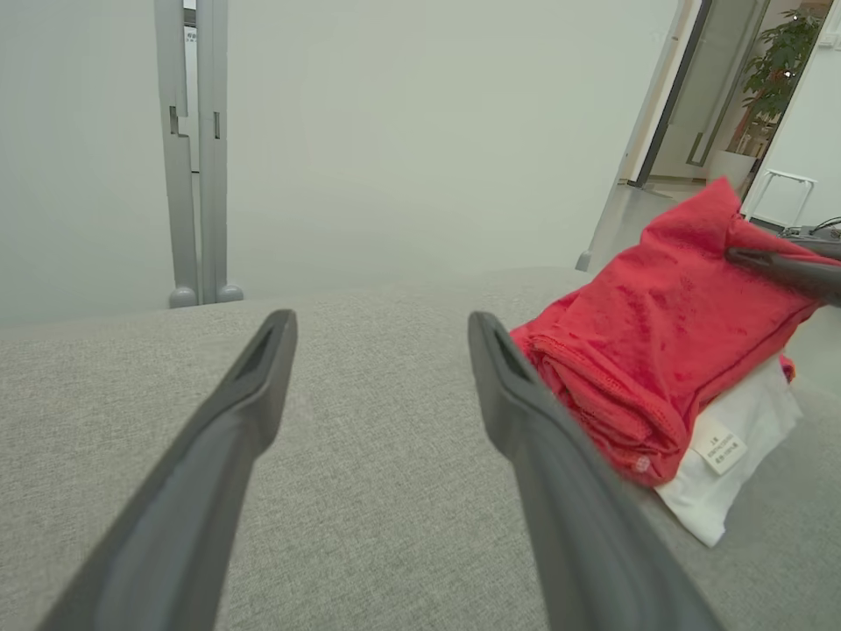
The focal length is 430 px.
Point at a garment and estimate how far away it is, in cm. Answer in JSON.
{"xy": [660, 334], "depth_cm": 27.3}
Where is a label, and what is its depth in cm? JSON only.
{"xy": [717, 445], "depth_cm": 25.6}
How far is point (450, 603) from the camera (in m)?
0.18
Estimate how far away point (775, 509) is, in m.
0.27
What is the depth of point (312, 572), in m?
0.19
